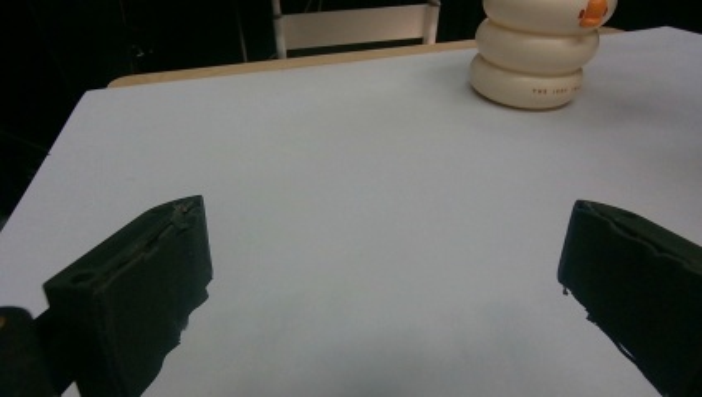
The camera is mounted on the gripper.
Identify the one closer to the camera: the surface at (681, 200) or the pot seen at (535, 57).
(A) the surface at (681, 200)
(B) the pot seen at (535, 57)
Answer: A
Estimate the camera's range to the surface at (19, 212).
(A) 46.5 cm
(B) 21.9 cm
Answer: B
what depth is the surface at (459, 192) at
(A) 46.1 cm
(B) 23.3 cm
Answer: B
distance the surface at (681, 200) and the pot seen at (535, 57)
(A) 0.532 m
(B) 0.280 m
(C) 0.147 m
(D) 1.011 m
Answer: C
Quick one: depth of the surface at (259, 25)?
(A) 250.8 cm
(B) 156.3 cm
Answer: B
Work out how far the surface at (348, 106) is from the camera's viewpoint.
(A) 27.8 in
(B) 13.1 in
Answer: B
